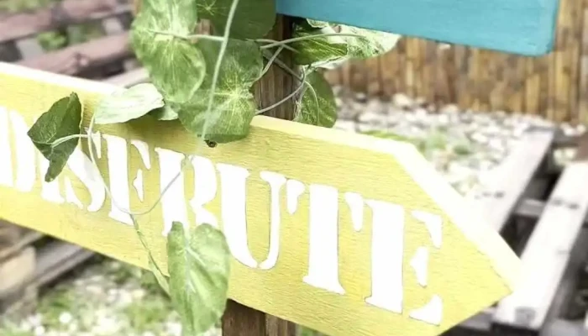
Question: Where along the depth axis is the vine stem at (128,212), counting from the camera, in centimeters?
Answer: ~81.9 cm

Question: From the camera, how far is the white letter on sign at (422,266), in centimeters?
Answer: ~73.0 cm

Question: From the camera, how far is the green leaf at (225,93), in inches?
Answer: ~30.0 in

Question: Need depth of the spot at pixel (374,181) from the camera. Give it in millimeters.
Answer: ~738 mm

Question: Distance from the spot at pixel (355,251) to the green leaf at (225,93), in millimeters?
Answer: ~132 mm

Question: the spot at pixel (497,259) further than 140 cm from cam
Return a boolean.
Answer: False

